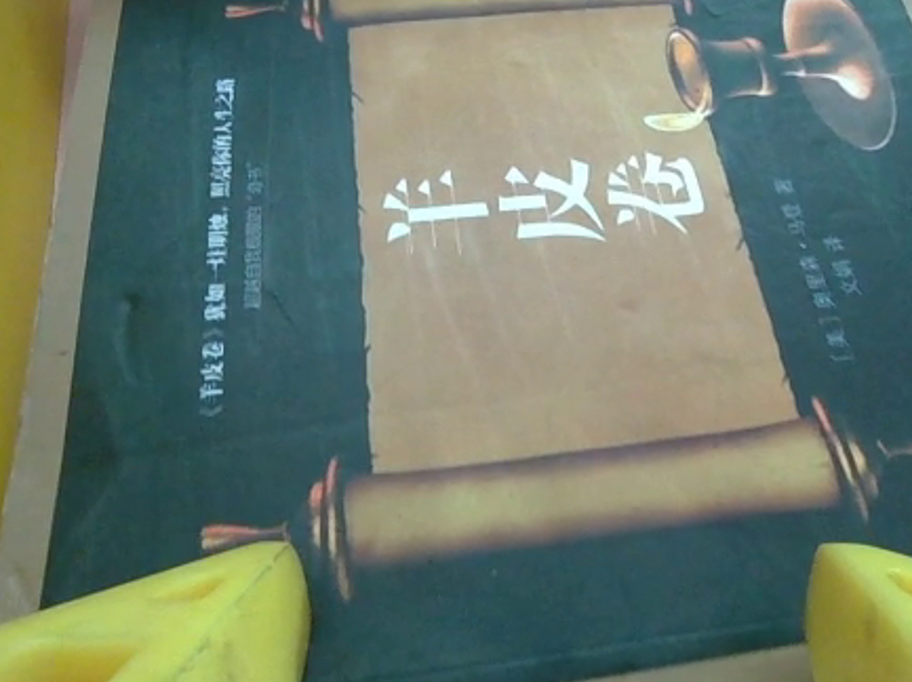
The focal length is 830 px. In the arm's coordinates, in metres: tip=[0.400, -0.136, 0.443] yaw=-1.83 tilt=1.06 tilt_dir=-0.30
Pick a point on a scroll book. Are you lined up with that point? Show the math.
Scroll book: at (563, 262)
Where the gripper would land if it went straight down: (554, 601)
Offset right in the image ≈ 0.002 m
Offset up in the image ≈ 0.048 m
Image right, in the arm's axes = (cos(yaw), sin(yaw)) = (cos(-1.83), sin(-1.83)) = (-0.256, -0.967)
Image up, in the arm's axes = (-sin(yaw), cos(yaw)) = (0.967, -0.256)
Move = offset right · image right + offset up · image up = 0.002 · (-0.256, -0.967) + 0.048 · (0.967, -0.256) = (0.046, -0.014) m
Goal = tip + move = (0.400, -0.136) + (0.046, -0.014) = (0.446, -0.150) m
Distance to move = √(0.046² + (-0.014)²) = 0.048 m
Lined up (within 0.02 m)? 0.048 ≥ 0.02, so no
